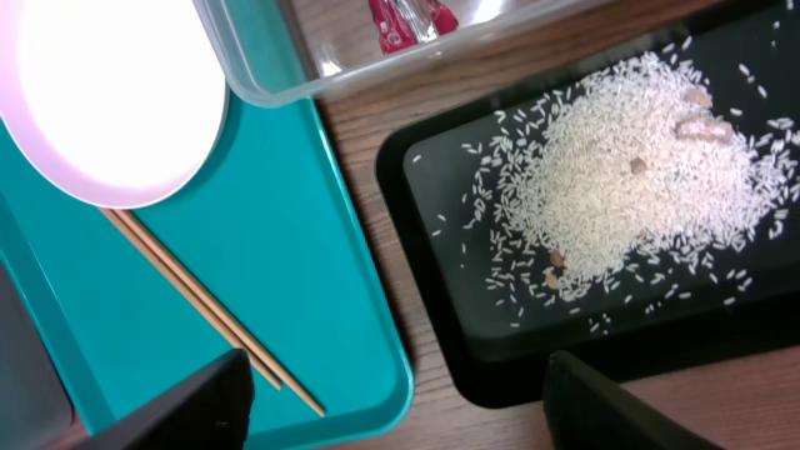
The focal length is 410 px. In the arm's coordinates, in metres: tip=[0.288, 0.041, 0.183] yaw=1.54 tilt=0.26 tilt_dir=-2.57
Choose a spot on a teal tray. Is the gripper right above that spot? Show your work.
Teal tray: at (256, 225)
Where the gripper would land: (439, 216)
Error right in the picture ≈ -0.135 m
Error up in the picture ≈ -0.011 m
Picture right, in the arm's axes = (cos(yaw), sin(yaw)) = (cos(1.54), sin(1.54)) = (0.031, 1.000)
Picture up, in the arm's axes = (-sin(yaw), cos(yaw)) = (-1.000, 0.031)
Move = error right * picture right + error up * picture up = -0.135 * (0.031, 1.000) + (-0.011) * (-1.000, 0.031) = (0.007, -0.135) m
Goal = tip + move = (0.288, 0.041) + (0.007, -0.135) = (0.295, -0.094) m
Length of the move = sqrt(0.007^2 + (-0.135)^2) = 0.135 m
Lined up (within 0.02 m)? 0.135 >= 0.02, so no
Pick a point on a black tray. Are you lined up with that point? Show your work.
Black tray: at (698, 331)
Where the gripper would land: (439, 216)
Error right in the picture ≈ 0.169 m
Error up in the picture ≈ -0.068 m
Picture right, in the arm's axes = (cos(yaw), sin(yaw)) = (cos(1.54), sin(1.54)) = (0.031, 1.000)
Picture up, in the arm's axes = (-sin(yaw), cos(yaw)) = (-1.000, 0.031)
Move = error right * picture right + error up * picture up = 0.169 * (0.031, 1.000) + (-0.068) * (-1.000, 0.031) = (0.073, 0.167) m
Goal = tip + move = (0.288, 0.041) + (0.073, 0.167) = (0.361, 0.208) m
Length of the move = sqrt(0.073^2 + 0.167^2) = 0.182 m
Lined up (within 0.02 m)? 0.182 >= 0.02, so no
